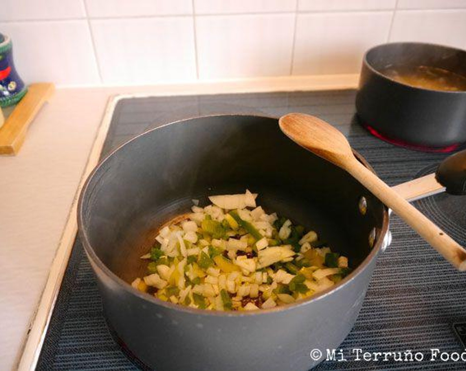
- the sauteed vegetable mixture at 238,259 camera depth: 20.1 in
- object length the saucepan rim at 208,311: 7.1 in
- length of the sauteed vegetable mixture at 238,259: 6.7 in
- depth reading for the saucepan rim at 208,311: 14.5 in
